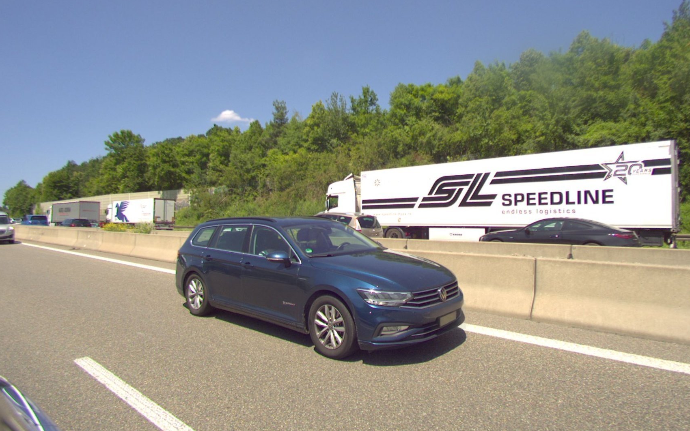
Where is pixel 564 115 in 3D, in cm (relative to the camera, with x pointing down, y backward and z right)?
(-752, -3089, 1690)

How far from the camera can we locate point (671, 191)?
13336mm

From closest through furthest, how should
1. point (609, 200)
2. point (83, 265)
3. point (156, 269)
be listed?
point (156, 269) < point (83, 265) < point (609, 200)

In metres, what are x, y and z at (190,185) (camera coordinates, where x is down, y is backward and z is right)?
(-4.79, -67.40, -25.64)

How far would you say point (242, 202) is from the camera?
59.1 meters

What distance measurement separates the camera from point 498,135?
3610 cm

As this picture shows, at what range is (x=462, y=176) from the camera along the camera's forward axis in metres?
18.2

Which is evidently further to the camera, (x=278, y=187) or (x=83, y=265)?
(x=278, y=187)

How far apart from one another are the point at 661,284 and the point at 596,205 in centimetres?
1158

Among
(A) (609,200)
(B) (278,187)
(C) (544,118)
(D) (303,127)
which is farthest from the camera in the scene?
(D) (303,127)

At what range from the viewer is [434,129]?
135 feet

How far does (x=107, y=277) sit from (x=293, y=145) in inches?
1995

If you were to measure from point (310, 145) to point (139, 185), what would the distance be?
3778 cm

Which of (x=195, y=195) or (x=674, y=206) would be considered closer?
(x=674, y=206)

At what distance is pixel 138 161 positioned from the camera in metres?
75.9

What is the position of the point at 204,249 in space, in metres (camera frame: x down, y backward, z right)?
(0.50, -6.09, -2.10)

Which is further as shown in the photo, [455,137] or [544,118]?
[455,137]

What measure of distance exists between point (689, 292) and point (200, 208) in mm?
63449

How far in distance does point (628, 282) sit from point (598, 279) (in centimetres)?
31

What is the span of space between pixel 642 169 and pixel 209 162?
6816 centimetres

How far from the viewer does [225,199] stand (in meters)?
64.4

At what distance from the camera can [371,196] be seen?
71.5 ft

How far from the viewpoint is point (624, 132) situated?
27.1m
